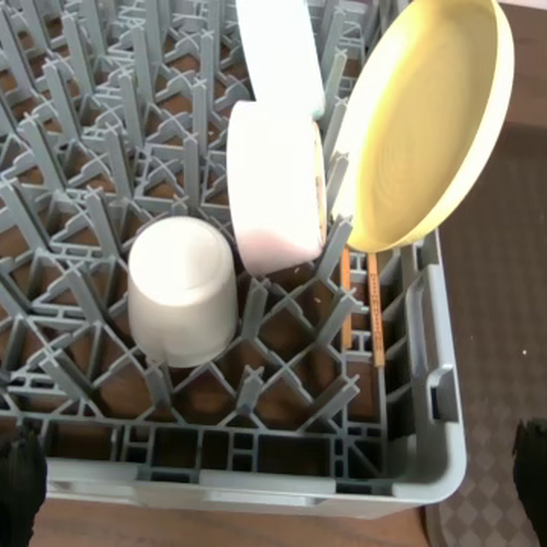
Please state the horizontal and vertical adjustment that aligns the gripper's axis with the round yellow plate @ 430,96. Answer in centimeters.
To center the round yellow plate @ 430,96 on the tool axis, the gripper moves 11.1 centimeters right and 3.2 centimeters up.
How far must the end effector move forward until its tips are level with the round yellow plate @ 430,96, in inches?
Still 11.7 inches.
